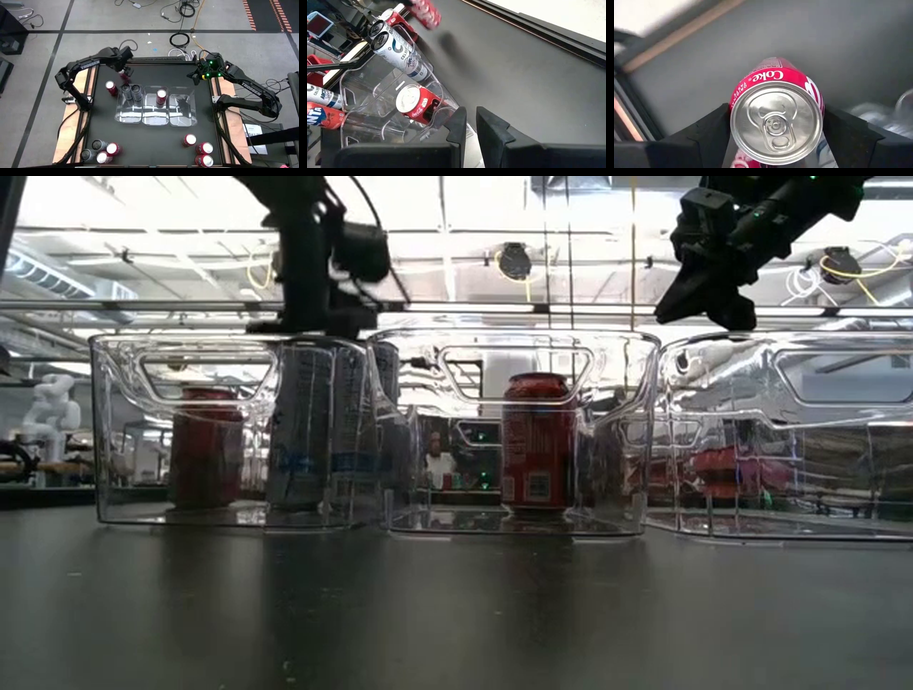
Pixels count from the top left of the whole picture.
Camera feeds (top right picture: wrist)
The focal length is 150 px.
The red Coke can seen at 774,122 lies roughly 2.2 cm from the fingertips.
